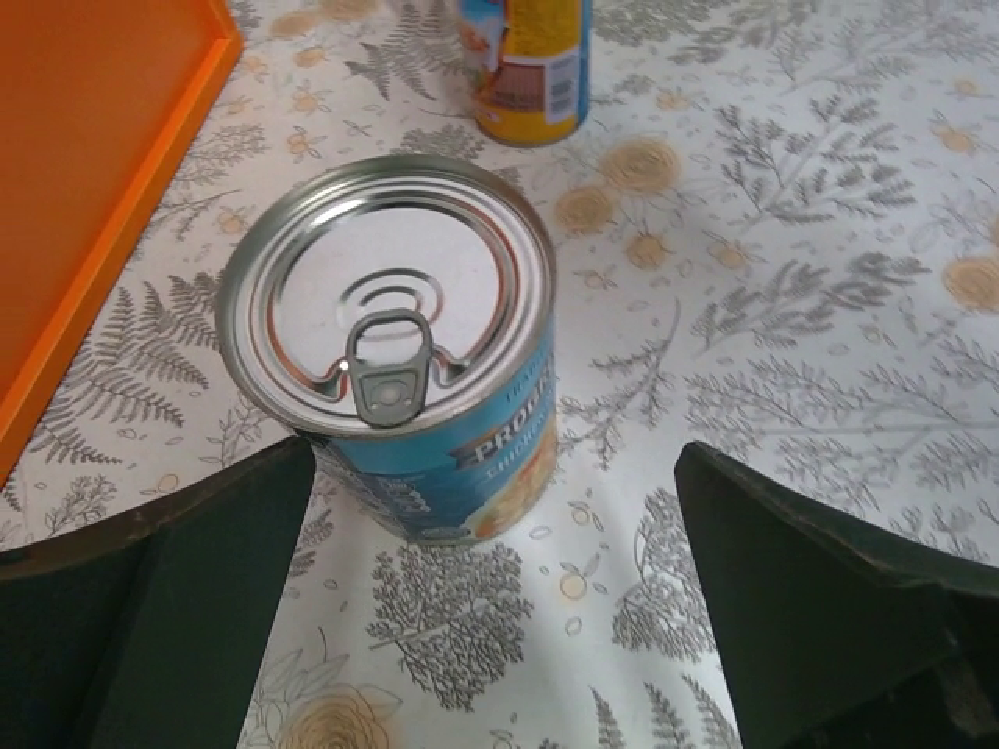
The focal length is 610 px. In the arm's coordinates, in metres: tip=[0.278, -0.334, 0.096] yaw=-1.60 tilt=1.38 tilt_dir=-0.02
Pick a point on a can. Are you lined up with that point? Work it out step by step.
Can: pixel (525, 47)
Where the gripper would land if lowered vertically: (494, 497)
Gap right in the picture ≈ 0.013 m
Gap up in the picture ≈ 0.208 m
Picture right, in the arm's axes = (cos(yaw), sin(yaw)) = (cos(-1.60), sin(-1.60)) = (-0.029, -1.000)
Picture up, in the arm's axes = (-sin(yaw), cos(yaw)) = (1.000, -0.029)
Move = gap right · picture right + gap up · picture up = 0.013 · (-0.029, -1.000) + 0.208 · (1.000, -0.029) = (0.208, -0.019) m
Target = tip + move = (0.278, -0.334) + (0.208, -0.019) = (0.486, -0.353) m
Length of the move = √(0.208² + (-0.019)²) = 0.209 m
Lined up (within 0.02 m)? 0.209 ≥ 0.02, so no
